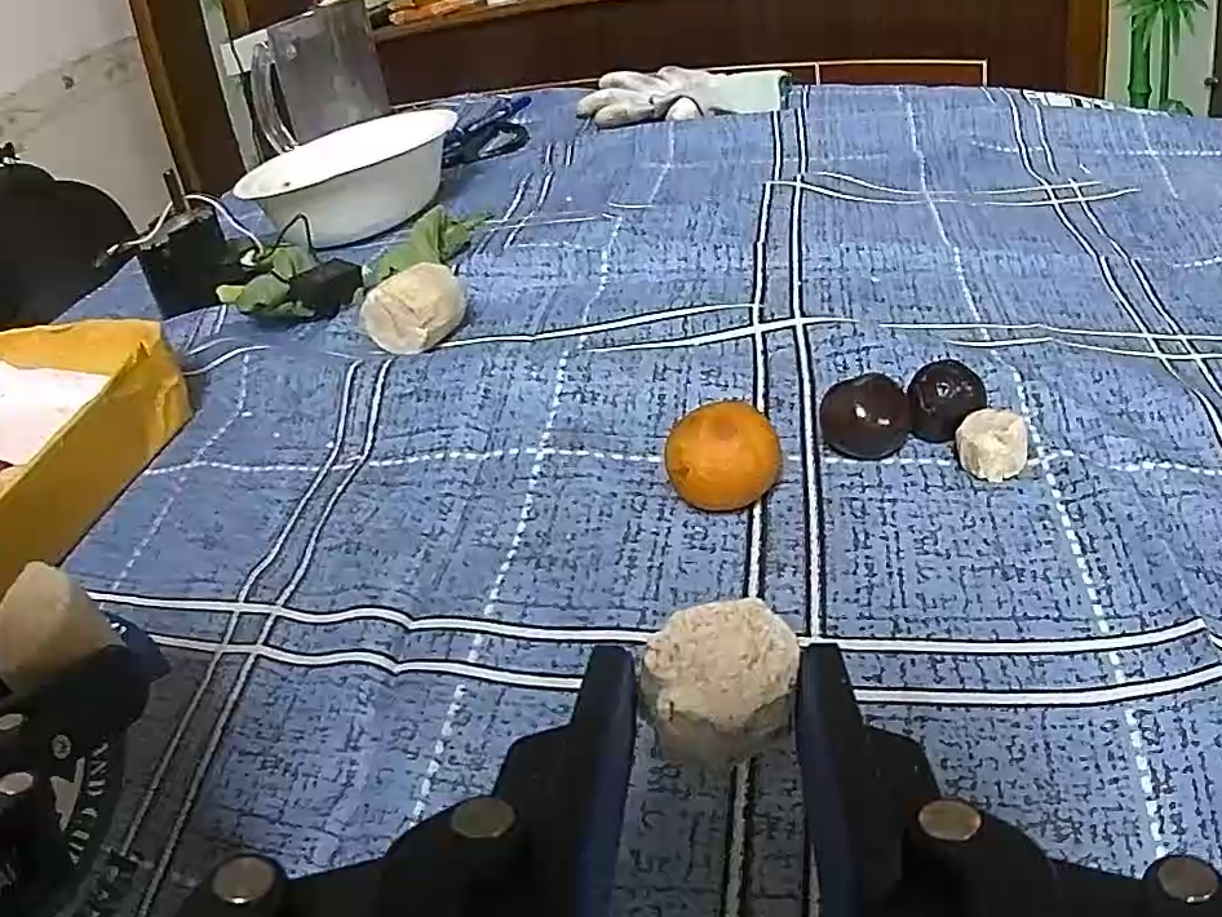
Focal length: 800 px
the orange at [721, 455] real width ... 3.1 centimetres.
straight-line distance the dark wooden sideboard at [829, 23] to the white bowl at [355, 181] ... 63.0 centimetres.
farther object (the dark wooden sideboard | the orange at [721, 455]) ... The dark wooden sideboard.
